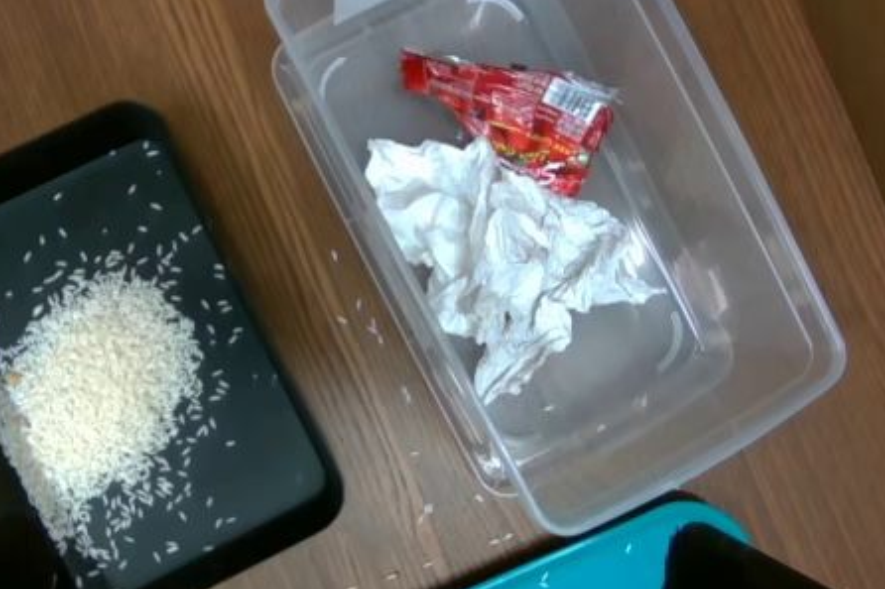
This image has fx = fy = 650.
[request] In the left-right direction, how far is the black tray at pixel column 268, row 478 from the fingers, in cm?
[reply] 5.8cm to the left
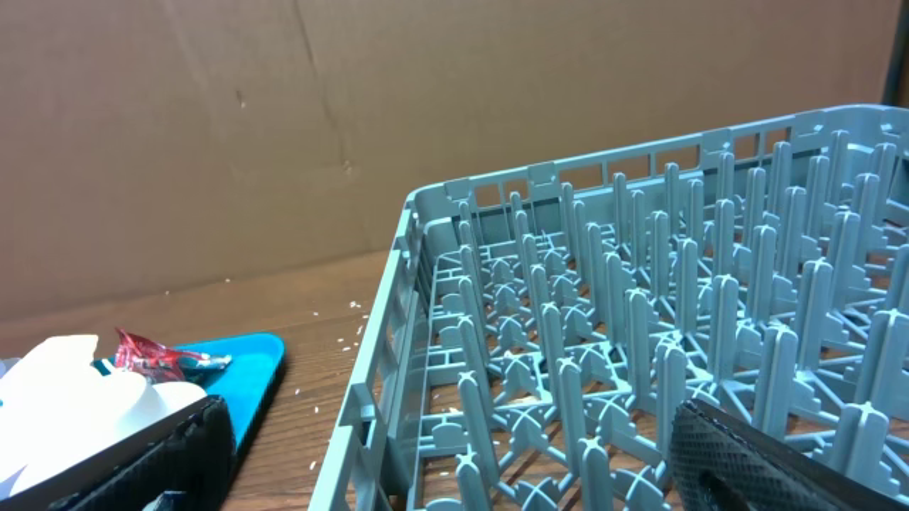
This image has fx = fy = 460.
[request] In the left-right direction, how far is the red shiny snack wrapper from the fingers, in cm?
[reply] 27.9cm to the left
